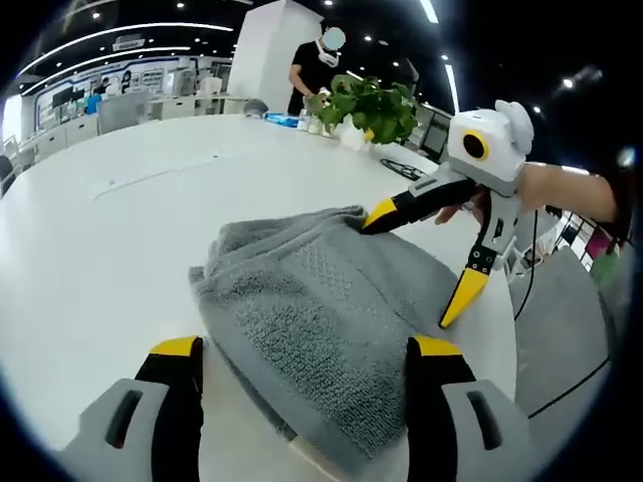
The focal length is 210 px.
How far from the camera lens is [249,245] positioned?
0.153 m

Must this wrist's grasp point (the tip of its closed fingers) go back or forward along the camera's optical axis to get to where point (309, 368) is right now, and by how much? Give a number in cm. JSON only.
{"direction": "back", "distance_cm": 4.2}

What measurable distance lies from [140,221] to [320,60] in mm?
1647

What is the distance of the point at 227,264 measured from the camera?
0.454 ft

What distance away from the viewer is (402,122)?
573mm

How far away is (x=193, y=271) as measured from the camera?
0.142m

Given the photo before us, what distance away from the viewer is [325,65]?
3.789ft

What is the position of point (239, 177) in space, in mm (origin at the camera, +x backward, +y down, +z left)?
(-282, -95, 109)

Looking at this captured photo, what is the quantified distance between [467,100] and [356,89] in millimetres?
4817

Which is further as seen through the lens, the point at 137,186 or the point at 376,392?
the point at 137,186

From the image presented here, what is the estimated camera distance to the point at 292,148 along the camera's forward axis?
0.458m

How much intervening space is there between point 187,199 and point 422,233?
328 mm

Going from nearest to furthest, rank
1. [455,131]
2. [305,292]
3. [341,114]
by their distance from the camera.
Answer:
[305,292]
[455,131]
[341,114]

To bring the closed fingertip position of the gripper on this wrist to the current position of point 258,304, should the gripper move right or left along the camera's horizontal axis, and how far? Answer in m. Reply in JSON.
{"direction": "left", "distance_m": 0.027}

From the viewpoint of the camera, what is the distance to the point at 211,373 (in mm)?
95

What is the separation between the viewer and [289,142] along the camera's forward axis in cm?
50.0

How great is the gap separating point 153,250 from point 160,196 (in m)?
0.098

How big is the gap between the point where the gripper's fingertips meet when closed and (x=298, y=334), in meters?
0.031

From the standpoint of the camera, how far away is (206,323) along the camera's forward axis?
0.111 metres

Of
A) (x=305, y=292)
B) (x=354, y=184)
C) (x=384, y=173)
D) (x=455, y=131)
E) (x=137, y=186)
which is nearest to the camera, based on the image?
(x=305, y=292)

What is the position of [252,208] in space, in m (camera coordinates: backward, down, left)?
(-0.230, -0.039, 0.071)

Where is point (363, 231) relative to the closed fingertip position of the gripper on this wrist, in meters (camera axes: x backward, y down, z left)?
(-0.099, -0.063, -0.053)

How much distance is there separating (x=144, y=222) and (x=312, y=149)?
425 mm

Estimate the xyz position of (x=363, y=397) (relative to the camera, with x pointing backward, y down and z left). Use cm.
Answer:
(-7.6, 6.9, -2.1)

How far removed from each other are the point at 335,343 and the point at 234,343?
0.163ft

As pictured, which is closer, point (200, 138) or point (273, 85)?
point (200, 138)
